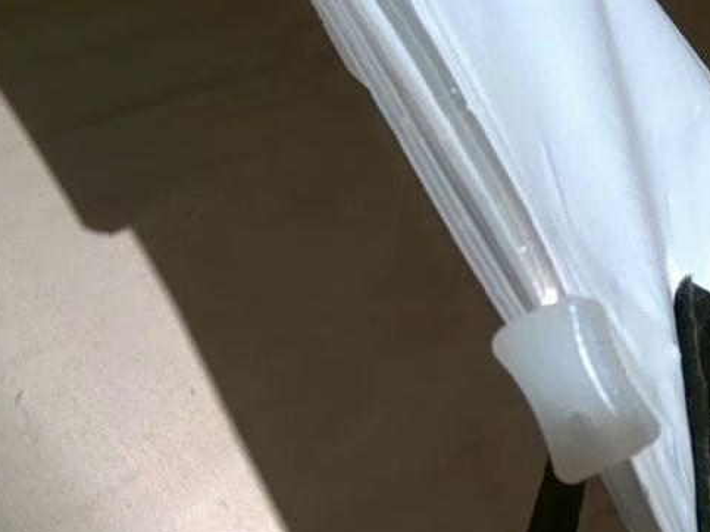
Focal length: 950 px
camera to pixel (299, 168) distance pls
Answer in meters. Answer in JSON.
Answer: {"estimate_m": 0.244}
So how far away from us is pixel (38, 180) in this picture? Answer in meters. Answer in JSON.
Answer: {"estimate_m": 0.234}
distance pixel (38, 180) and pixel (356, 460)
Answer in meters. Answer in JSON.
Answer: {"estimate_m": 0.093}
What's the z-distance of pixel (75, 304) from the camera? Answer in meters. Answer in JSON.
Answer: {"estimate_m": 0.224}
How far does pixel (356, 460) lie from the point of view of this shot? Answer in meters. Answer in JSON.
Answer: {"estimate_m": 0.217}
Pixel (427, 418) to pixel (316, 482), how far? Answer in meters. Answer in JSON.
Answer: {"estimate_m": 0.029}
Range to pixel (427, 418)? Answer in meters. Answer in JSON.
Answer: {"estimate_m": 0.223}
Judge whether pixel (238, 421) lies more than 0.3 metres away from the camera. Answer in JSON.
Answer: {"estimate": false}
